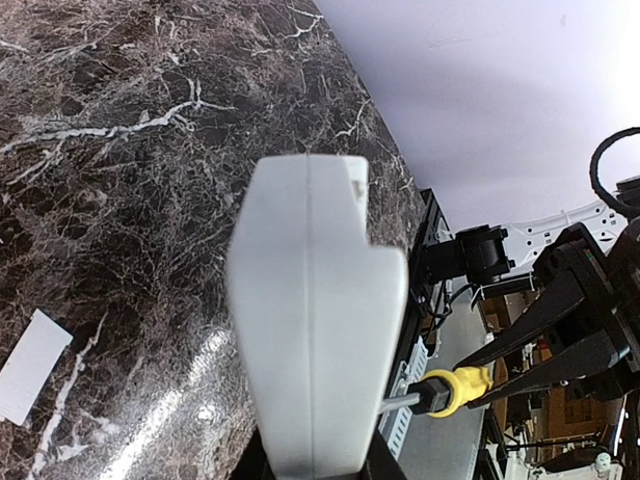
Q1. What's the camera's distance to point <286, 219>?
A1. 43 millimetres

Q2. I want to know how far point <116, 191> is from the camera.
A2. 206 millimetres

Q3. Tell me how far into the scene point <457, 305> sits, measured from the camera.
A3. 704 millimetres

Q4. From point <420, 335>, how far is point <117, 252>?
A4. 448 millimetres

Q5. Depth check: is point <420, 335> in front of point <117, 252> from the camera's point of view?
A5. no

